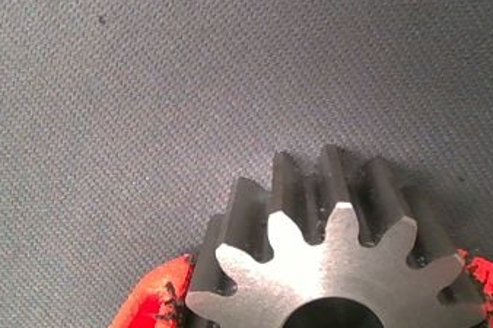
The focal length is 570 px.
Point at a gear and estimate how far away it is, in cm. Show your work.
Pixel: (331, 293)
Endpoints: (187, 297), (482, 313)
Span in pixels = sqrt((482 - 187)^2 + (313 - 297)^2) = 295 px
Real span: about 4.0 cm
Distance = focal length * real span / span in pixels = 570 * 4.0 / 295 = 7.7 cm
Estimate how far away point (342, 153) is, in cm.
9.3
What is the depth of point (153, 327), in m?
0.077
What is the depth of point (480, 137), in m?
0.093
